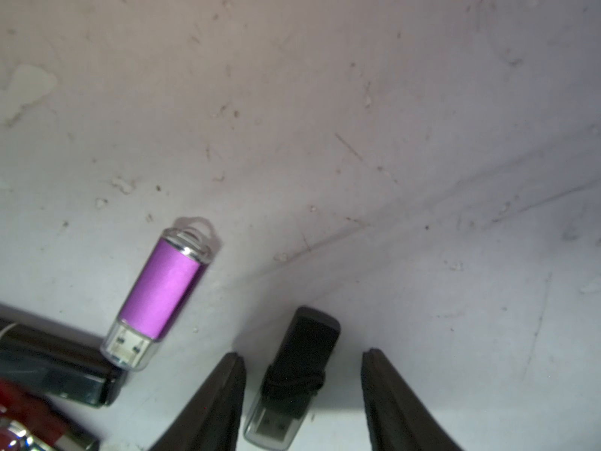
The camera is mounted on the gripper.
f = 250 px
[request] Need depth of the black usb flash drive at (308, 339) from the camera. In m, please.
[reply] The camera is 0.092 metres from the black usb flash drive at (308, 339).
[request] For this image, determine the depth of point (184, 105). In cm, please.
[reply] Estimated at 8.1 centimetres.
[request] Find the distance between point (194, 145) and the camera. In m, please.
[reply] It's about 0.083 metres away.
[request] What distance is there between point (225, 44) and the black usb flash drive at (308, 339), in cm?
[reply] Estimated: 9.5 centimetres.
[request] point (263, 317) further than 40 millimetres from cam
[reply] yes
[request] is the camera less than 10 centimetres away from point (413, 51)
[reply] yes
